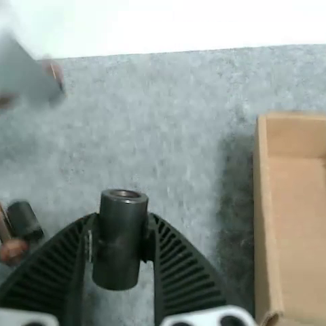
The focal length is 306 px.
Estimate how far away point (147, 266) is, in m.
0.20
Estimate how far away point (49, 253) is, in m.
0.10
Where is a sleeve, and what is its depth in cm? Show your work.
Position in the image: (121, 209)
Opposite edges: (112, 290), (127, 190)
Size in pixels = √((127 - 112)² + (290 - 190)²) = 101 px
Actual size ≈ 4.0 cm
Distance from the camera = focal length · actual size / size in pixels = 306 · 4.0 / 101 = 12.1 cm
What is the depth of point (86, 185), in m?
0.25
